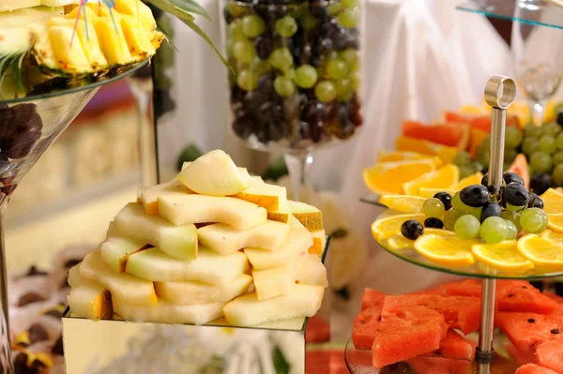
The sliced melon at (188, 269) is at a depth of 91.5 centimeters.
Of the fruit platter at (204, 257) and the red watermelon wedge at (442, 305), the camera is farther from the red watermelon wedge.
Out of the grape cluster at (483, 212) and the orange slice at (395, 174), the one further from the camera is the orange slice.
